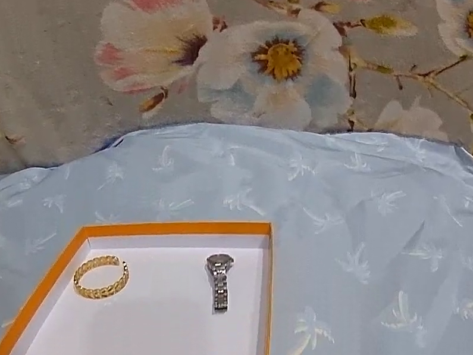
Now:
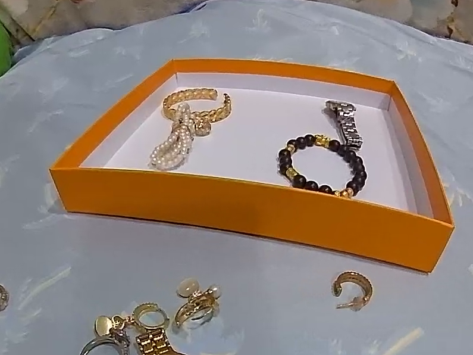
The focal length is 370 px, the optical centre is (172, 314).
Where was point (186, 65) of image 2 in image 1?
[95, 231]
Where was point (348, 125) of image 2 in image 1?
[220, 285]
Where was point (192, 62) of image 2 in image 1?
[99, 228]
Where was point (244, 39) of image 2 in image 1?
[152, 182]
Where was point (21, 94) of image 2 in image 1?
out of view
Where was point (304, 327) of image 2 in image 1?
out of view
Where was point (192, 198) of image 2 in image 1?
out of view
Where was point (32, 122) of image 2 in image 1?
out of view
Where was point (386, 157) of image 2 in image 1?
[251, 312]
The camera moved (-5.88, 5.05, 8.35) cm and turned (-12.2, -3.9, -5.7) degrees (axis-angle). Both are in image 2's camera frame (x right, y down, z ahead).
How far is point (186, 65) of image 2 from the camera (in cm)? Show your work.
Match in image 1: (95, 231)
Lens distortion: too large to triangulate
Depth ≈ 28.7 cm
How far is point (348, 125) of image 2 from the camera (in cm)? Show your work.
Match in image 1: (220, 285)
Lens distortion: too large to triangulate
Depth ≈ 22.0 cm
